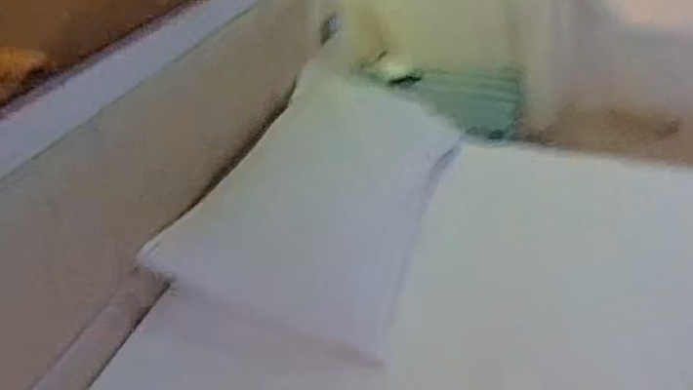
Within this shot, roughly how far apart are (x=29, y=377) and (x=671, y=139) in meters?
2.105

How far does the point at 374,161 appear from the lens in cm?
141.9

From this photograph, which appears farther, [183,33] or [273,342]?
[183,33]

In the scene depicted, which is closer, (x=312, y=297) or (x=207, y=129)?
(x=312, y=297)

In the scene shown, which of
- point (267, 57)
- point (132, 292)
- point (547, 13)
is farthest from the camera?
point (547, 13)

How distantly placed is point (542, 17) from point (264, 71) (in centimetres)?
120.4

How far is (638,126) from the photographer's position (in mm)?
2259

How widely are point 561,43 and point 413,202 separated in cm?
124.4

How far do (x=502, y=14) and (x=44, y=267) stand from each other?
1883mm

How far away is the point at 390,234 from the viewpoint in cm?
128.2

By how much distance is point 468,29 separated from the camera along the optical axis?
2.395m

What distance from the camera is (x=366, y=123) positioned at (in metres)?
1.490

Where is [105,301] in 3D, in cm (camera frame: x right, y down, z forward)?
(-36.8, 16.4, 100.1)

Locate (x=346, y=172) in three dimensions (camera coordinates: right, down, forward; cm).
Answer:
(0.1, -4.9, 139.0)

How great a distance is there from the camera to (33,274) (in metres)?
0.882

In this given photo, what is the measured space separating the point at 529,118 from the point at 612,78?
310 mm

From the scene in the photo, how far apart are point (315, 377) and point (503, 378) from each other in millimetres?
315

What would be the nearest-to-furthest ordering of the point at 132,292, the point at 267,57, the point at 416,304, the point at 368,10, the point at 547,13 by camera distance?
the point at 132,292 < the point at 416,304 < the point at 267,57 < the point at 547,13 < the point at 368,10

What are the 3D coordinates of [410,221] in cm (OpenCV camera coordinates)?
(12.8, 5.4, 131.2)

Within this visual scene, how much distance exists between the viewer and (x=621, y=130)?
227.0cm

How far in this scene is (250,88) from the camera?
1.466 metres

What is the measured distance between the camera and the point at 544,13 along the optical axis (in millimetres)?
2272

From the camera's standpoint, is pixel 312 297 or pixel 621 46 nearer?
pixel 312 297
